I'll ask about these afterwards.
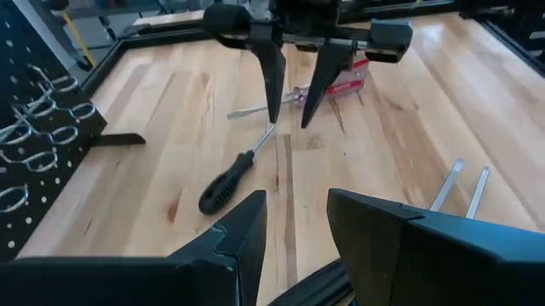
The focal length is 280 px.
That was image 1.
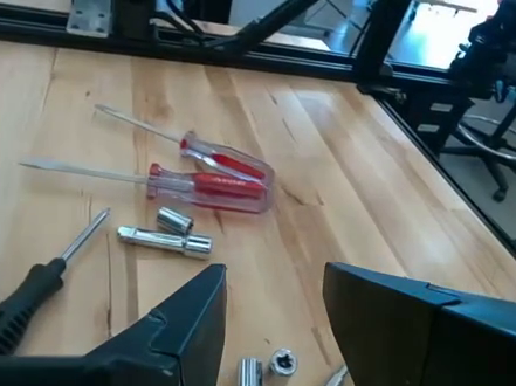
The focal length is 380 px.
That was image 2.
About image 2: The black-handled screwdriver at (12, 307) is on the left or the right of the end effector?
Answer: Left
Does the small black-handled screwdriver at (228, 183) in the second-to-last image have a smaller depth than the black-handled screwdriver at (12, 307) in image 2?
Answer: No
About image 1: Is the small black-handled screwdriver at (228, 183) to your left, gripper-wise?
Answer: Yes
